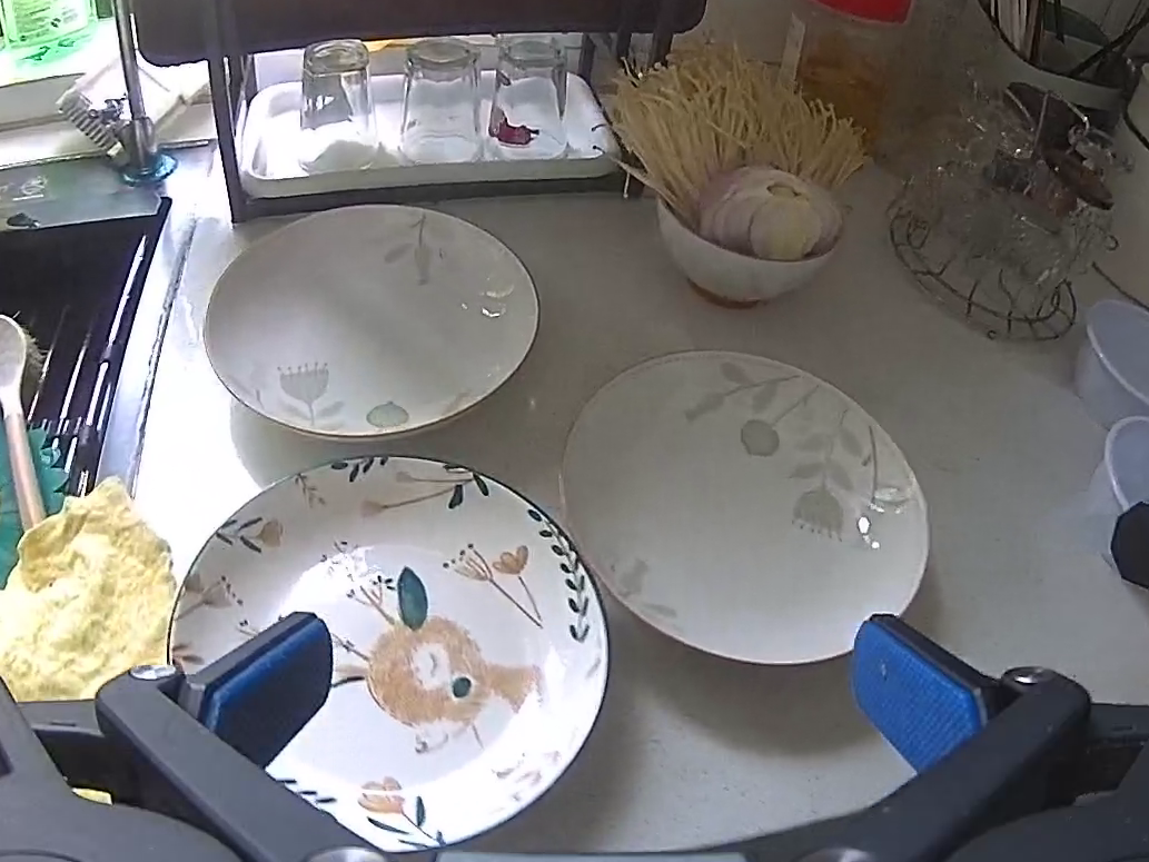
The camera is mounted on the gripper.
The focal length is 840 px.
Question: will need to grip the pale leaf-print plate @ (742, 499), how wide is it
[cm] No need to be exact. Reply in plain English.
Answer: Close to 18 centimeters.

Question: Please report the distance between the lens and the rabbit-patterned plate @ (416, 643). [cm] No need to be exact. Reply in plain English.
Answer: 35 centimeters.

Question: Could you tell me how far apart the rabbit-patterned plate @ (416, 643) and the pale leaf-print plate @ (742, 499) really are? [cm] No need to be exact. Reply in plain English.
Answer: It's about 18 centimeters.

